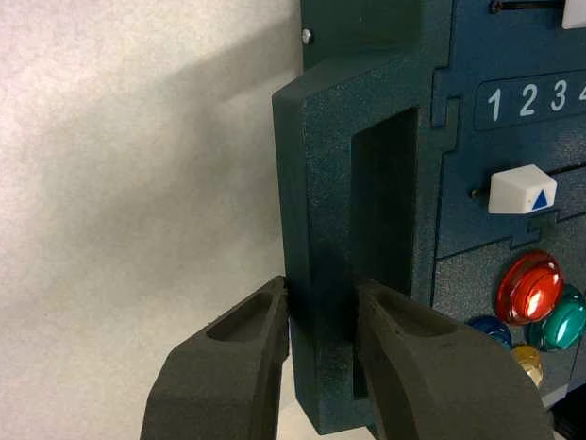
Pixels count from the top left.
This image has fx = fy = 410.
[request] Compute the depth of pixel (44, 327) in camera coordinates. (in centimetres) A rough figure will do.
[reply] 18 cm.
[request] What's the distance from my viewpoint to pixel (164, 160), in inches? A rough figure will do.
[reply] 7 in.
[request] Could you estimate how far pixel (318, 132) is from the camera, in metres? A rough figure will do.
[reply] 0.10 m.
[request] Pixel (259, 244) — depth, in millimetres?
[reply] 215 mm.
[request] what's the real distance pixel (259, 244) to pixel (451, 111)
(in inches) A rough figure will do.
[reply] 5 in.
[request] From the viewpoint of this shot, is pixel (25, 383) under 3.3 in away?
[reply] No.
